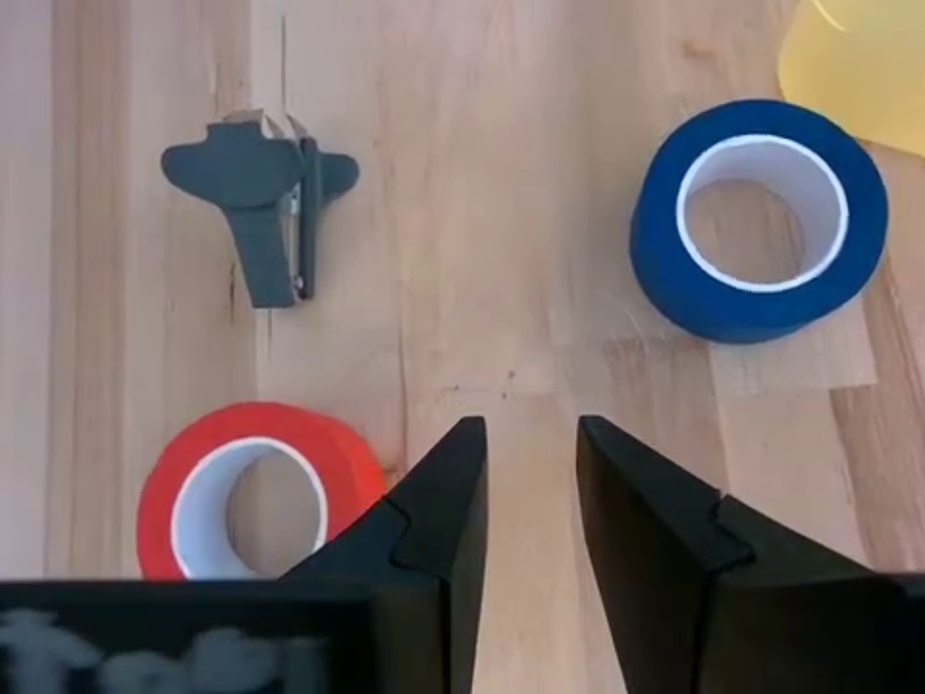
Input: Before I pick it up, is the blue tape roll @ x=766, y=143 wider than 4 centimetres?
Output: yes
